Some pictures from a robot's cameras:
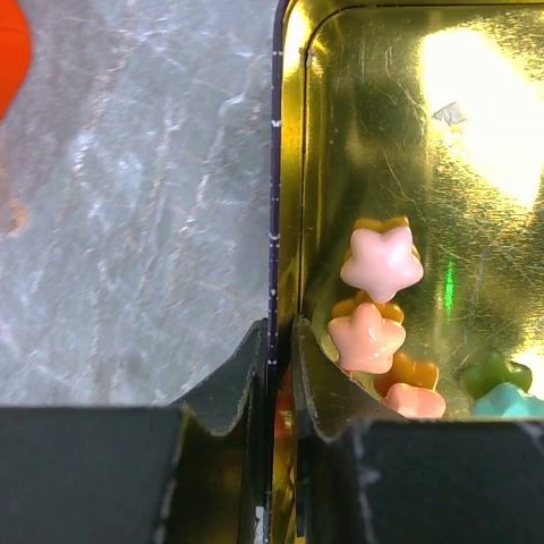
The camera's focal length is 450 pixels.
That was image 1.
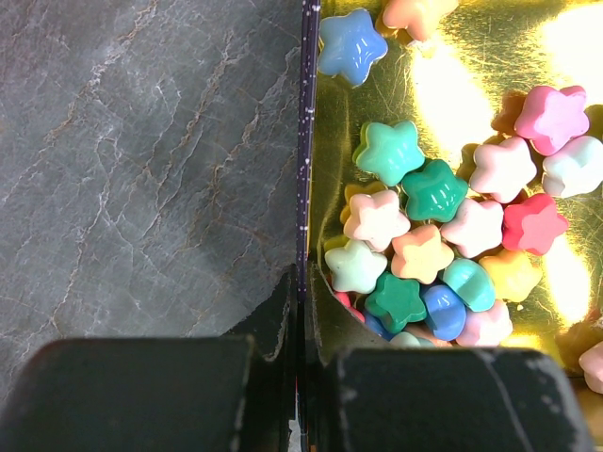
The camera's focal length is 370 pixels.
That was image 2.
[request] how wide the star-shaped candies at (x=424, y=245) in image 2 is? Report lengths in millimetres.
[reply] 23
